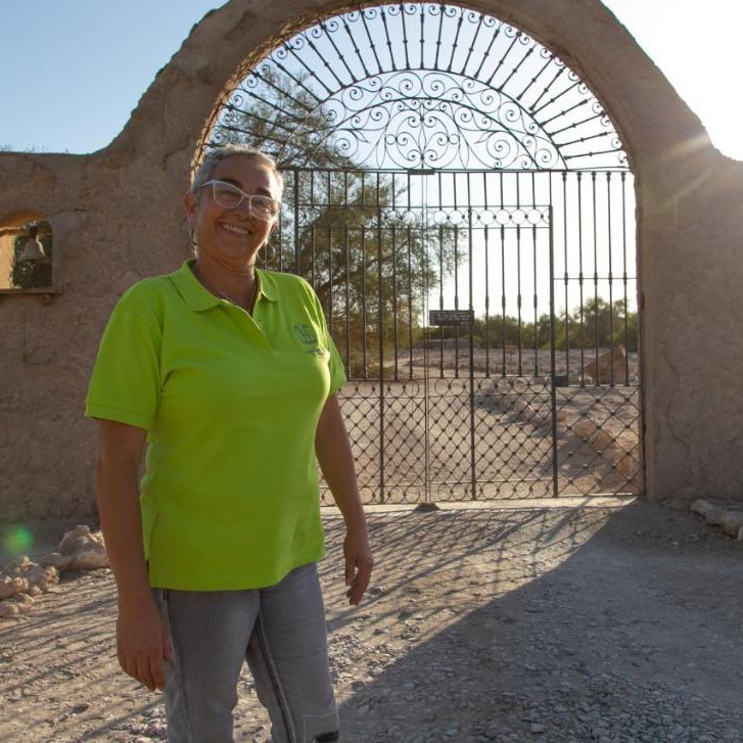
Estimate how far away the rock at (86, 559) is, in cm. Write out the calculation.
Opposite edges: (68, 563), (108, 558)
Physical span ≈ 24.0 cm
Span in the image = sqrt((108 - 68)^2 + (563 - 558)^2) = 40 px
Focal length ≈ 810 px
Depth = focal length * physical span / span in the image = 810 * 24.0 / 40 = 486.0 cm
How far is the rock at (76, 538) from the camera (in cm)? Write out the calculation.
Opposite edges: (56, 548), (103, 539)
Physical span ≈ 29.7 cm
Span in the image = sqrt((103 - 56)^2 + (548 - 539)^2) = 48 px
Depth = focal length * physical span / span in the image = 810 * 29.7 / 48 = 501.2 cm
